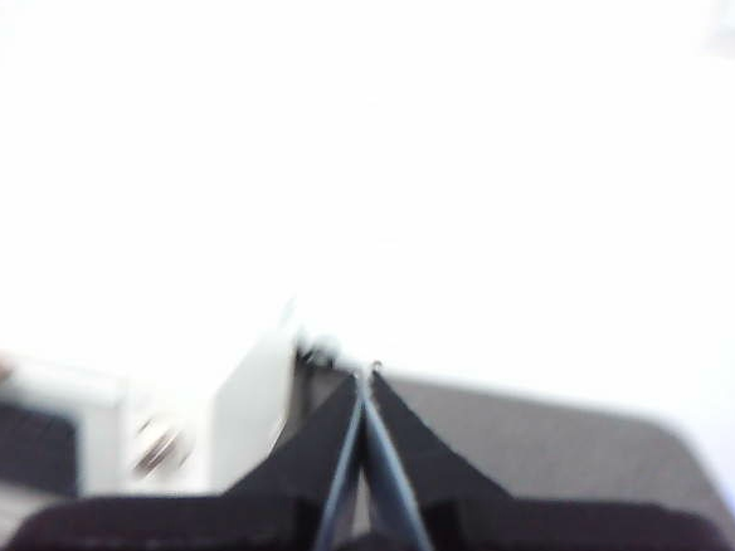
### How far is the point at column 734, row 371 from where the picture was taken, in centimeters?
Estimated at 76.8 centimeters.

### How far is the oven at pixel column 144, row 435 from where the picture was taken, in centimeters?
Estimated at 39.1 centimeters.

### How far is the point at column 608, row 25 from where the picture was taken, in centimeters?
Estimated at 62.8 centimeters.

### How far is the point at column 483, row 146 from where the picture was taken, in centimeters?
Estimated at 68.9 centimeters.

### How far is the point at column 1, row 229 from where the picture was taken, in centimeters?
Estimated at 55.5 centimeters.

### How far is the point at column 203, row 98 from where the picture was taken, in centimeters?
Estimated at 70.4 centimeters.

